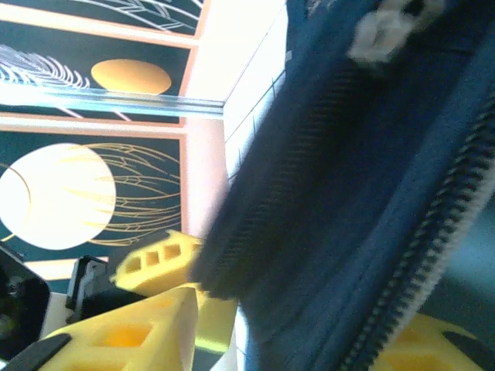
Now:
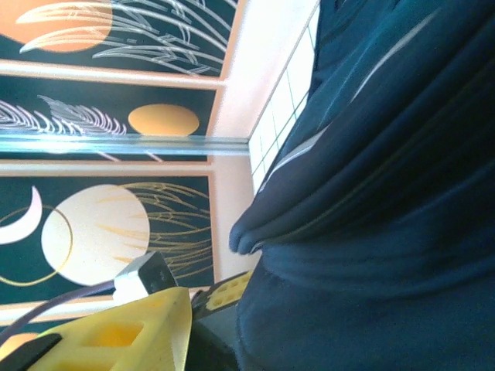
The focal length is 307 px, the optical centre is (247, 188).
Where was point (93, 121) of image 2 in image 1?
[50, 72]
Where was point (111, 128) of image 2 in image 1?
[72, 81]
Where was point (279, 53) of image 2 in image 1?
[261, 15]
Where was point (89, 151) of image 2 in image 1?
[46, 105]
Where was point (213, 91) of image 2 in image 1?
[187, 50]
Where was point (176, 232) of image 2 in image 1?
[144, 197]
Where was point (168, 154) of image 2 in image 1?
[137, 114]
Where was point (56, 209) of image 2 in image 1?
[11, 168]
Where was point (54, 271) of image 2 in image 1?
[11, 234]
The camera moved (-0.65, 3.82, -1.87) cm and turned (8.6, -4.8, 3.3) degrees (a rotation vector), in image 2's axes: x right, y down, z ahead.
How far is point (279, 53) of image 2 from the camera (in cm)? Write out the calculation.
Same point in image 1: (261, 15)
Lens distortion: small
Corrected for the turn = (261, 15) rotated by (-8.6, 4.8, -3.3) degrees = (277, 69)
Shift in y = 69 − 53 = 16 px
Pixels from centre = 69 − 188 = -119 px
Depth = (focal length × move down − pixels from centre × move ahead) / shift = (307 × 3.82 − (-119) × (-1.87)) / 16 = (1172.74 − 222.53) / 16 = 950.21 / 16 = 59.4 cm
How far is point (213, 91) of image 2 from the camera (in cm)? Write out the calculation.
Same point in image 1: (187, 50)
Lens distortion: small
Corrected for the turn = (187, 50) rotated by (-8.6, 4.8, -3.3) degrees = (210, 106)
Shift in y = 106 − 91 = 15 px
Pixels from centre = 106 − 188 = -82 px
Depth = (focal length × move down − pixels from centre × move ahead) / shift = (307 × 3.82 − (-82) × (-1.87)) / 15 = (1172.74 − 153.34) / 15 = 1019.4 / 15 = 68.0 cm
